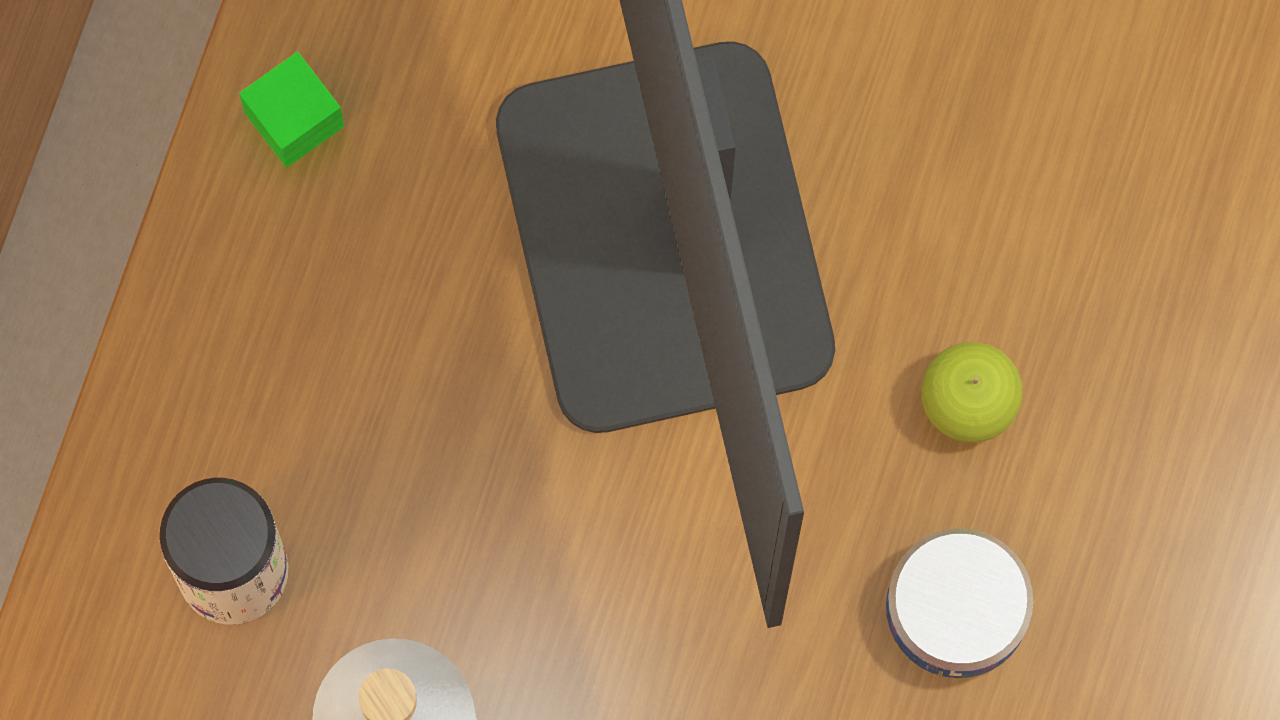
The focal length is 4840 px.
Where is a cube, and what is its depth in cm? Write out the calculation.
Pixel: (292, 109)
Edges: (266, 74), (318, 145)
Size in pixels = √((318 - 266)² + (145 - 74)²) = 88 px
Actual size ≈ 5.4 cm
Distance = focal length × actual size / size in pixels = 4840 × 5.4 / 88 = 297.0 cm
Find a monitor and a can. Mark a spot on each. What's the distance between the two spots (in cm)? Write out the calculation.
Monitor: at (634, 265), depth ≈ 290.8 cm
Can: at (224, 550), depth ≈ 275.4 cm
Offset in the image plane ≈ 28.5 cm
Depth offset = 290.8 - 275.4 = 15.4 cm
Straight-line distance = √(offset in the image plane² + depth offset²) = √(28.5² + 15.4²) = 32.4 cm
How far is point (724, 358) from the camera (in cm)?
258.5
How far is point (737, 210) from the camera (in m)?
2.916
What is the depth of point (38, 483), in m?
3.763
